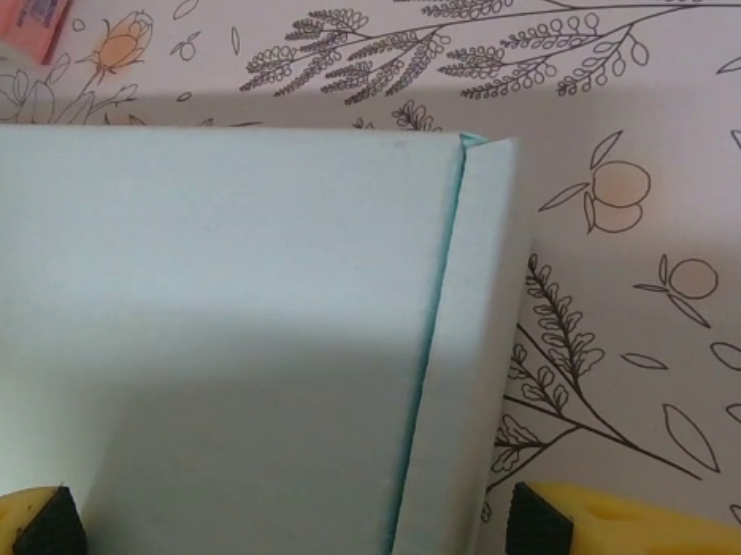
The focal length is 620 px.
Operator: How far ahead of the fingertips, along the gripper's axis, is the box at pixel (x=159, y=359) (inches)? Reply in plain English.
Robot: Looking down the gripper's axis, the fingertips are behind the box at pixel (x=159, y=359) by 0.5 inches.
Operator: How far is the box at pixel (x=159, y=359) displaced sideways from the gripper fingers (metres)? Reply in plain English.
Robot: The left/right displacement of the box at pixel (x=159, y=359) relative to the tool tip is 0.021 metres left.
